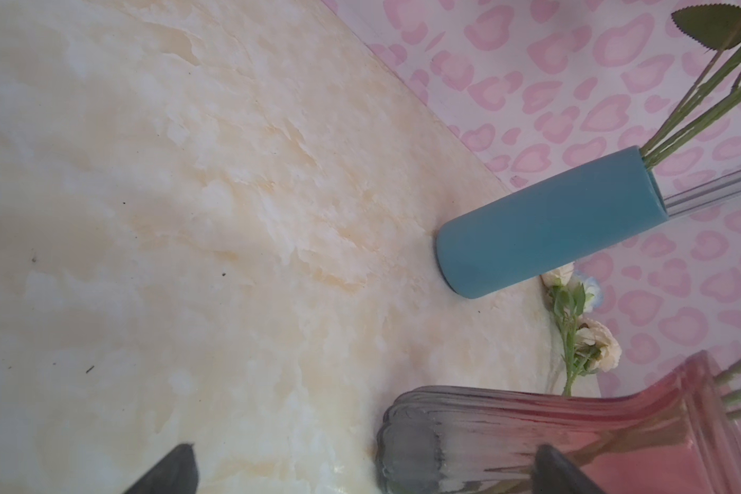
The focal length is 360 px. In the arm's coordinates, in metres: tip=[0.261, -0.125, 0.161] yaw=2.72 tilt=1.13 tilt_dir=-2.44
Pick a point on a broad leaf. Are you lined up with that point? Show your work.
Broad leaf: pixel (707, 23)
Going straight down, the gripper lands at: (165, 468)
Gap right in the image ≈ 0.265 m
Gap up in the image ≈ 0.308 m
Image right, in the arm's axes = (cos(yaw), sin(yaw)) = (cos(2.72), sin(2.72)) = (-0.912, 0.409)
Image up, in the arm's axes = (-sin(yaw), cos(yaw)) = (-0.409, -0.912)
Move = gap right × image right + gap up × image up = 0.265 × (-0.912, 0.409) + 0.308 × (-0.409, -0.912) = (-0.368, -0.173) m
Target = tip + move = (0.261, -0.125) + (-0.368, -0.173) = (-0.107, -0.298) m
Length of the move = √((-0.368)² + (-0.173)²) = 0.407 m
Lined up (within 0.02 m)? 0.407 ≥ 0.02, so no
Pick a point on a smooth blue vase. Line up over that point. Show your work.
Smooth blue vase: pixel (573, 215)
Going straight down, the gripper lands at: (165, 468)
Gap right in the image ≈ 0.266 m
Gap up in the image ≈ 0.195 m
Image right, in the arm's axes = (cos(yaw), sin(yaw)) = (cos(2.72), sin(2.72)) = (-0.912, 0.409)
Image up, in the arm's axes = (-sin(yaw), cos(yaw)) = (-0.409, -0.912)
Move = gap right × image right + gap up × image up = 0.266 × (-0.912, 0.409) + 0.195 × (-0.409, -0.912) = (-0.322, -0.069) m
Target = tip + move = (0.261, -0.125) + (-0.322, -0.069) = (-0.061, -0.194) m
Length of the move = √((-0.322)² + (-0.069)²) = 0.329 m
Lined up to begin with (within 0.02 m)? 0.329 ≥ 0.02, so no
